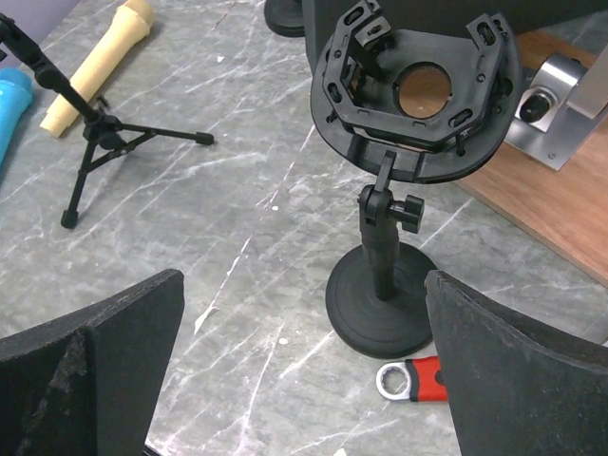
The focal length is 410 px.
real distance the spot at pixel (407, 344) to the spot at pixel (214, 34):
50.2cm.
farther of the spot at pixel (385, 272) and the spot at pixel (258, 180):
The spot at pixel (258, 180).
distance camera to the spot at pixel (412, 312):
35.7cm.
